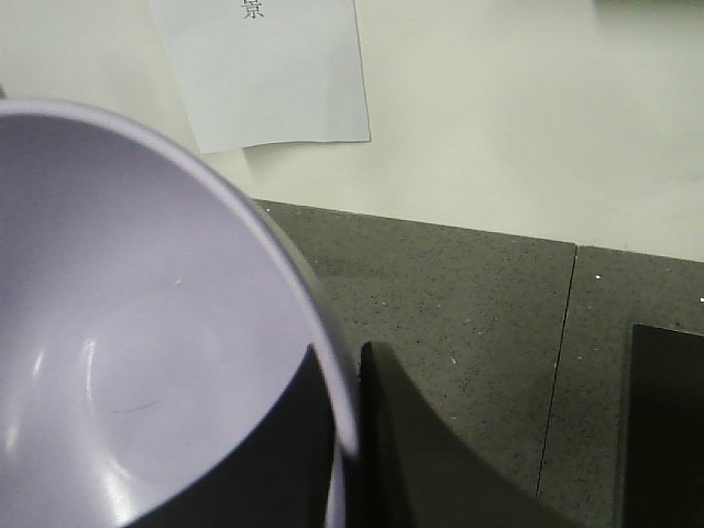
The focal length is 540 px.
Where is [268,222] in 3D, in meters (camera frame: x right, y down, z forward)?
(-0.016, -0.005, 0.104)

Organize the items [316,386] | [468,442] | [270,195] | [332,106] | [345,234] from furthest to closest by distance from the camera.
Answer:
[270,195] > [345,234] > [332,106] > [468,442] > [316,386]

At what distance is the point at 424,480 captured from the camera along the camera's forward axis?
0.069 m

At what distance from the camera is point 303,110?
2.137 feet

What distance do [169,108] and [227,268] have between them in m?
0.694

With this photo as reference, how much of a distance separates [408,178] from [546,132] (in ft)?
0.573

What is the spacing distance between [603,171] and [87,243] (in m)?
0.552

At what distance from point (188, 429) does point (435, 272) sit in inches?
20.59

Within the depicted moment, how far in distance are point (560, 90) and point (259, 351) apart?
1.623 feet

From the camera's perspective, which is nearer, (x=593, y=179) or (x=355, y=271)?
(x=593, y=179)

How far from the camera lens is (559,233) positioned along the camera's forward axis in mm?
653

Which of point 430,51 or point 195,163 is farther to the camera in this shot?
point 430,51

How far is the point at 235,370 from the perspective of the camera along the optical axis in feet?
0.467

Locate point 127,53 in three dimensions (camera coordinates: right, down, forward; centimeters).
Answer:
(-30.0, -25.9, 72.3)

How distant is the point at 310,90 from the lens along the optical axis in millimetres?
632

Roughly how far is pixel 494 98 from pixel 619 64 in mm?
118

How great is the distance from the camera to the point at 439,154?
0.642 meters

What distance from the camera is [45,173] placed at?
0.128 metres

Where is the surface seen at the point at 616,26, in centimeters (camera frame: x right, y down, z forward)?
(22.9, -19.6, 48.5)

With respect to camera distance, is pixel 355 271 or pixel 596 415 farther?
pixel 355 271

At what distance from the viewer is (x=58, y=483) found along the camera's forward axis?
148 millimetres

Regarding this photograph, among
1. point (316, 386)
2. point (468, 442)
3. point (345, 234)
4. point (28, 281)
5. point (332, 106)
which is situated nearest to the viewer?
point (316, 386)

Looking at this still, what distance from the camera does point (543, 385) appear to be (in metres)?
0.518
